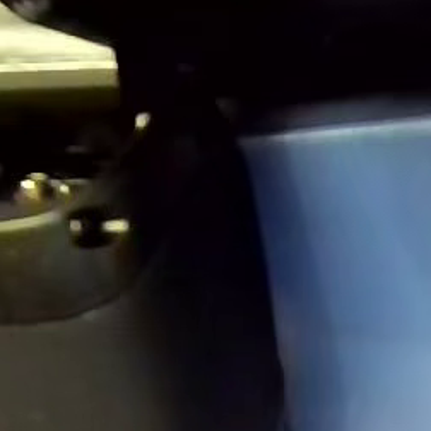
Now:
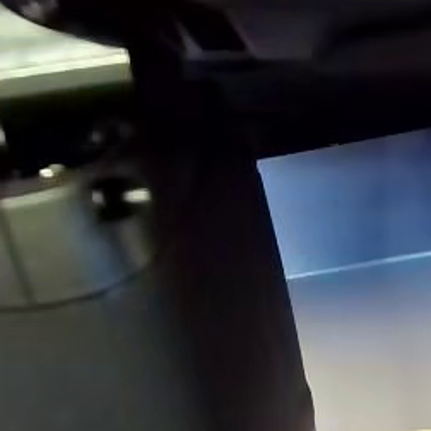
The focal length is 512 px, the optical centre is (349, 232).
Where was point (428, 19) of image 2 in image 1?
on the gripper
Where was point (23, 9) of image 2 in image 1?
on the gripper
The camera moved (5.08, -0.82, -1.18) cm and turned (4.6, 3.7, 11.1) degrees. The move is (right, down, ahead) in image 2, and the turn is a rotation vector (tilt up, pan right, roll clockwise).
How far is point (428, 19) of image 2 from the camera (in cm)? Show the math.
Match in image 1: it moves with the camera, so can't triangulate
Depth: about 5.0 cm
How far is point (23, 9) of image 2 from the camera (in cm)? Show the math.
Match in image 1: it moves with the camera, so can't triangulate
Depth: about 5.0 cm
